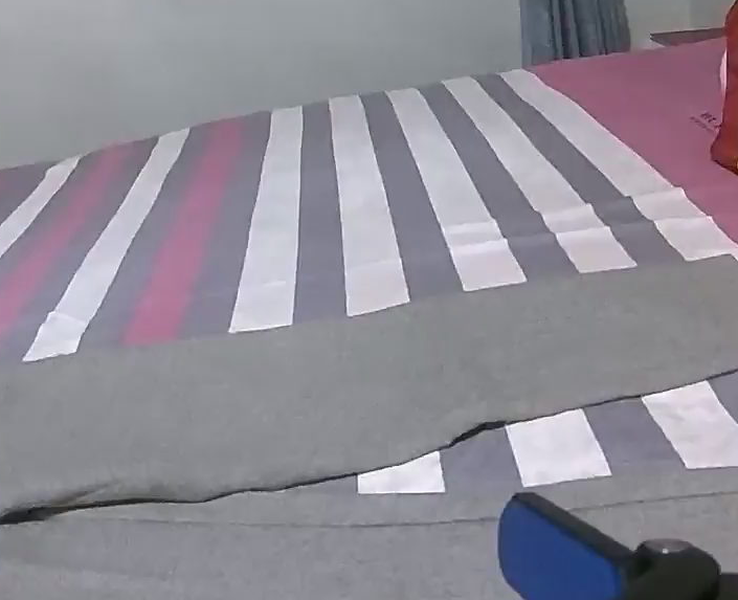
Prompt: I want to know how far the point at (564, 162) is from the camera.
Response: 90.6 cm

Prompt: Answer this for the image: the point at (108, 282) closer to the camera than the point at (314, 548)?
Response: no

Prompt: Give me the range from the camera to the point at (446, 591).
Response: 39.8 cm

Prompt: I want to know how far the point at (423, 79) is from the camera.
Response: 204.0 cm

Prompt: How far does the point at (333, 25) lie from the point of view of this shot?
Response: 195.7 cm

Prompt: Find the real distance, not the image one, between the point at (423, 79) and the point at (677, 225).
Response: 142.6 cm

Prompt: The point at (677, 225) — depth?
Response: 72.0 cm

